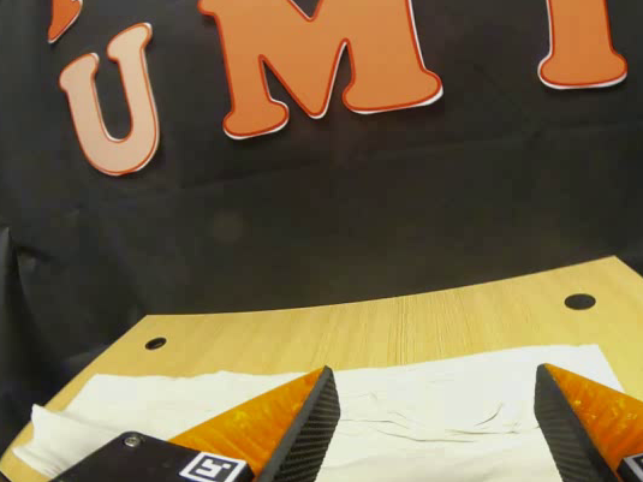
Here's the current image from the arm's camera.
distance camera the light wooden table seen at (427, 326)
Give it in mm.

591

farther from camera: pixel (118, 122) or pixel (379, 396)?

pixel (118, 122)

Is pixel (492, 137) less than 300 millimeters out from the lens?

no

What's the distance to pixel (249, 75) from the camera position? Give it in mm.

585

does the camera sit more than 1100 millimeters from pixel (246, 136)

no

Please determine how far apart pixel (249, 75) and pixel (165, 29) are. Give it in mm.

225

